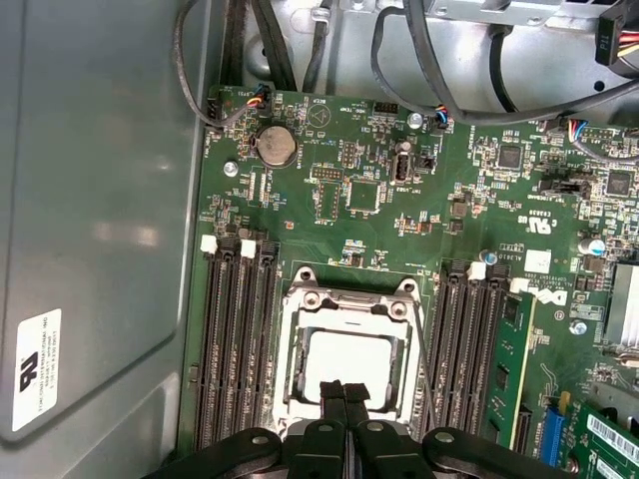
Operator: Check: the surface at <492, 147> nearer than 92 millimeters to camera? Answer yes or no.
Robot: no
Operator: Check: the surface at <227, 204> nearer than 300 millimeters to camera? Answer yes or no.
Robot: yes
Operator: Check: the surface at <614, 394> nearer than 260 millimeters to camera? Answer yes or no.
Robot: yes
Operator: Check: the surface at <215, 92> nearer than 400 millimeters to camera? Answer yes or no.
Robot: yes
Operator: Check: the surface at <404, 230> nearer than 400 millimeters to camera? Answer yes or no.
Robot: yes
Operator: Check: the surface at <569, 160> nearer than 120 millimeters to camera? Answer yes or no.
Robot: no
